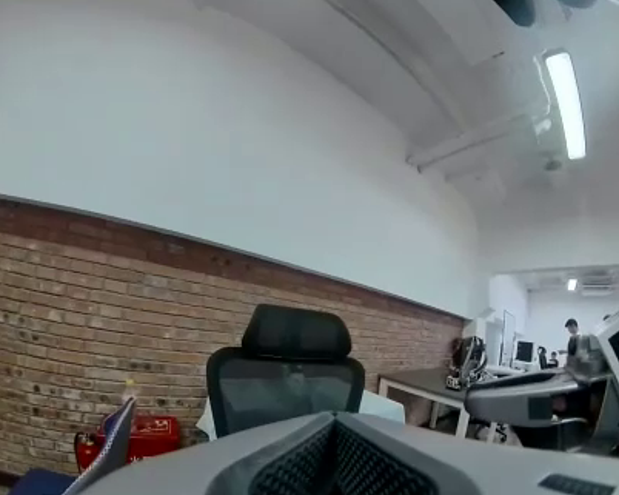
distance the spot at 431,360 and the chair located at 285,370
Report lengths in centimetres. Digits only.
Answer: 218
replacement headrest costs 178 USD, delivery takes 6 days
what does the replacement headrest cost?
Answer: The replacement headrest costs 178 USD.
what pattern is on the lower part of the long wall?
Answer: rows of brown bricks with pale mortar
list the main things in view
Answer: office chair, brick wall, desk, backpack, red case, ceiling light, person
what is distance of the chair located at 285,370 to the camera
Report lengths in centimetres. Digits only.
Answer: 63
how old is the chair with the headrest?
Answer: can't tell its age from a photo
